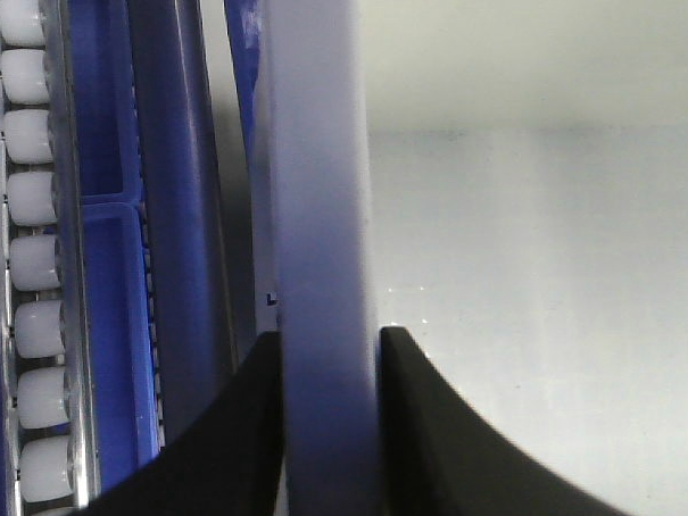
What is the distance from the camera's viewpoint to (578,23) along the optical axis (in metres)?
0.221

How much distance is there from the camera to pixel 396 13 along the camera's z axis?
209mm

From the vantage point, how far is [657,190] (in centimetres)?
33.6

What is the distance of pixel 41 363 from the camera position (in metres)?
0.292

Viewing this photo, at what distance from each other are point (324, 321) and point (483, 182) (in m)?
0.247

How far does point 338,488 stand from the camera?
9.2 centimetres

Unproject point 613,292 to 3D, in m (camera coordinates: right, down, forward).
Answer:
(0.151, 0.019, 0.324)

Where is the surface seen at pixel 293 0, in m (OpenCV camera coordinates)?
(-0.008, -0.042, 0.090)

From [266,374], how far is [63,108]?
278 millimetres

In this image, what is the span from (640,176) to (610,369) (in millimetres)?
114

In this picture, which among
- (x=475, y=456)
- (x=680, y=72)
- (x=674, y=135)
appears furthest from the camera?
(x=674, y=135)

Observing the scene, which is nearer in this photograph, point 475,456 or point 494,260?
point 475,456

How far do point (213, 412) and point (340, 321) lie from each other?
24mm

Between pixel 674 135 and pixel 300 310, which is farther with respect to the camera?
pixel 674 135

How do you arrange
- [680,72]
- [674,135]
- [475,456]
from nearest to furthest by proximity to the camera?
[475,456] → [680,72] → [674,135]

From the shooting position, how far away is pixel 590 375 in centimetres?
31.6

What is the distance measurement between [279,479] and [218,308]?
171mm

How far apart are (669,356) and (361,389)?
29.3cm

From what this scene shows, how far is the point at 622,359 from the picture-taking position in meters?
0.320

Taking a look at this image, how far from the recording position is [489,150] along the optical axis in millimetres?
318

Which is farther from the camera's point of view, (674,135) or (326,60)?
(674,135)

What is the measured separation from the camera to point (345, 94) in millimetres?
91

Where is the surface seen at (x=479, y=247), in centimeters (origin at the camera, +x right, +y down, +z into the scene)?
(7.5, -0.6, 31.5)
